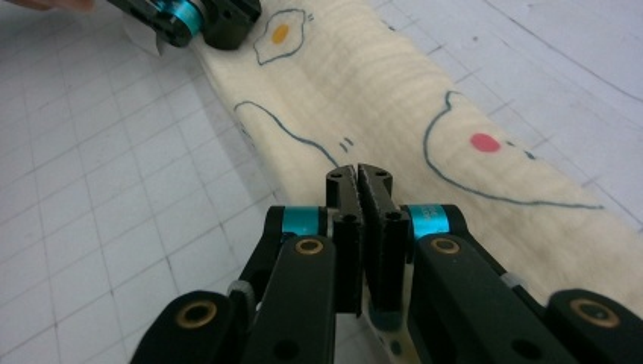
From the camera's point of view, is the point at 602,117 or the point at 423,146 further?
the point at 602,117

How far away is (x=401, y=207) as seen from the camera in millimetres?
79

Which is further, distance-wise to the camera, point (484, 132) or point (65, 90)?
point (65, 90)

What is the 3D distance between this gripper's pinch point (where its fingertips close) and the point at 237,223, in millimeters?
44

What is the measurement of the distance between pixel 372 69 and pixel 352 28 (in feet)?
0.07

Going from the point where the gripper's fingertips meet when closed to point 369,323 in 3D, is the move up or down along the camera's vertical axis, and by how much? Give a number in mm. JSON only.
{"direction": "down", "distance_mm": 38}

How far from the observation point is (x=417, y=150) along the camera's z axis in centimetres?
9.5

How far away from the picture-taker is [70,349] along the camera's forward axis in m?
0.12

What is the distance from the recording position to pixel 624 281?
0.07 m

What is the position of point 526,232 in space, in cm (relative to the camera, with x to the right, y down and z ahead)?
(4.9, 1.2, 7.8)

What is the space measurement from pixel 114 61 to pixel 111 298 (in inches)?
5.09

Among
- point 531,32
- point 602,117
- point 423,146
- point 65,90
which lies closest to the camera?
point 423,146

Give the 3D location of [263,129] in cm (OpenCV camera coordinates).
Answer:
(-2.1, -1.9, 12.3)

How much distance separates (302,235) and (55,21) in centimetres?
24.4

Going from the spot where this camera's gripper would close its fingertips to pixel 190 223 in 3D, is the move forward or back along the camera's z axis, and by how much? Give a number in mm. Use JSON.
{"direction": "forward", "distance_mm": 18}

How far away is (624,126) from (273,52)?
13.6cm

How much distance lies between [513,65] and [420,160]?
0.248ft

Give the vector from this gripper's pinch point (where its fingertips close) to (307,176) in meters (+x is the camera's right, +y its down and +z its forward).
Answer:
(-0.013, -0.008, -0.008)

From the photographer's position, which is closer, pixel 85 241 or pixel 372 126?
pixel 372 126

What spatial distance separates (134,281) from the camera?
0.12 metres

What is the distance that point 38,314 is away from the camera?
0.416 ft

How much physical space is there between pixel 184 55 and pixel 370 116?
4.73 inches

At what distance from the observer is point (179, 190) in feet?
0.45

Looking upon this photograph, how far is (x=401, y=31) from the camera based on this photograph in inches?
5.94

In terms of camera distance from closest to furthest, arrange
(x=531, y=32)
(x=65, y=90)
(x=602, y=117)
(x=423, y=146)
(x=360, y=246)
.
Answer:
(x=360, y=246) → (x=423, y=146) → (x=602, y=117) → (x=531, y=32) → (x=65, y=90)

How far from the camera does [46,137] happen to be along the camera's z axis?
167 mm

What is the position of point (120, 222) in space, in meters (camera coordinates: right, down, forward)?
(-0.084, 0.017, 0.137)
